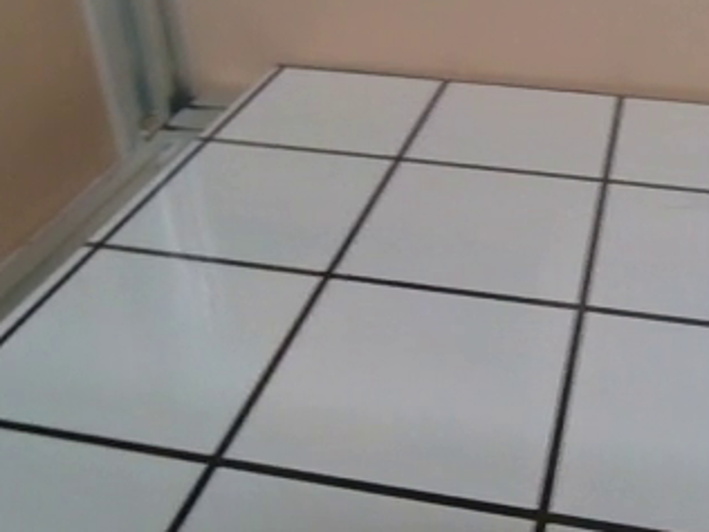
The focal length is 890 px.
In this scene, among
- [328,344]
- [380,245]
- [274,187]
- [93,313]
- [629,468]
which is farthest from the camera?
[274,187]

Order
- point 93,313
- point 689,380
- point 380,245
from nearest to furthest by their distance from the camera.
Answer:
point 689,380, point 93,313, point 380,245

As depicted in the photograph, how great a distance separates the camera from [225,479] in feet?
0.88

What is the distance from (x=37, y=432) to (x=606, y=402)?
7.12 inches

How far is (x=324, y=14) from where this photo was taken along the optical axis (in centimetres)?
51.2

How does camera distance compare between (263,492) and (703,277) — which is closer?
(263,492)

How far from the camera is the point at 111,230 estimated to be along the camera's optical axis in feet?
1.29

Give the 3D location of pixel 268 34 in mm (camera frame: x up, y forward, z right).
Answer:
(135, 531, -49)

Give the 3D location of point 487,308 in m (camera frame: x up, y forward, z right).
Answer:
(-0.016, 0.327, 0.050)

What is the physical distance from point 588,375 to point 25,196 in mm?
303

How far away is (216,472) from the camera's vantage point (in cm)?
27.2

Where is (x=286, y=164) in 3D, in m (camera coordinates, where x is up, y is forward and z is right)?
(0.048, 0.433, -0.031)

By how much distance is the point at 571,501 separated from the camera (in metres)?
0.25

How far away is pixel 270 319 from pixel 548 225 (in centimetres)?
12.5

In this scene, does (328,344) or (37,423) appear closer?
(37,423)

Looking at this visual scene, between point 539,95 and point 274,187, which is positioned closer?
point 274,187

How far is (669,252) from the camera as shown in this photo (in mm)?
348

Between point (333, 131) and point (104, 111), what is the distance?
5.76 inches

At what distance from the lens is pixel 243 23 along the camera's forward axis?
531 millimetres

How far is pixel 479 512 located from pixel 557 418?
46 mm

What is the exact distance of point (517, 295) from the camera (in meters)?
0.33

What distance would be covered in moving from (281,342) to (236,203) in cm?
10.4

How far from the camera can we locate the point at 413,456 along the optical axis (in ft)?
0.88
